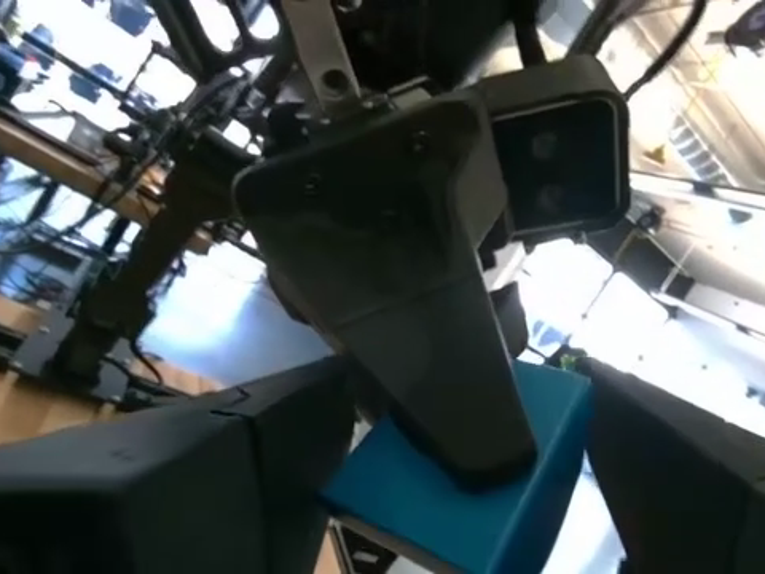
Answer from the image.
1. left/right + up/down from the gripper's centerline to the small solid blue block
Measure in cm.
right: 0.1 and down: 0.8
2. What distance separates the small solid blue block from the camera in cm? Just the number.
8.1
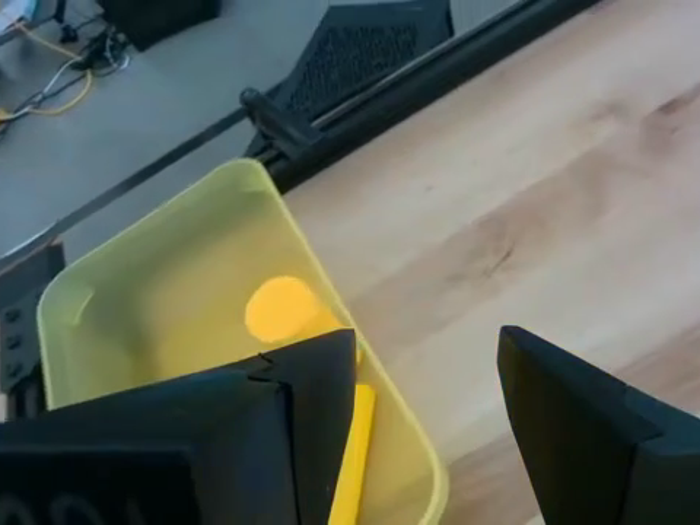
3. What distance separates the yellow bin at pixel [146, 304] from the camera in cm? Just the number.
28.1
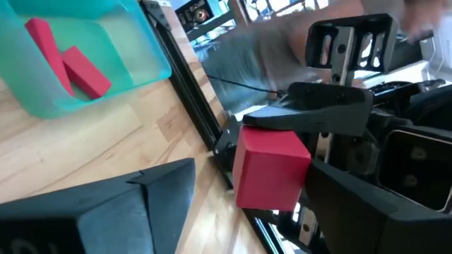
4. What distance separates the red bar block at pixel [87, 77] from the camera in cm? Just the number.
26.4
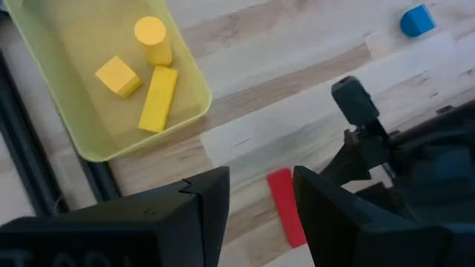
5. What distance separates the cube at pixel [117, 76] from the camera in cm? Just the number.
25.0
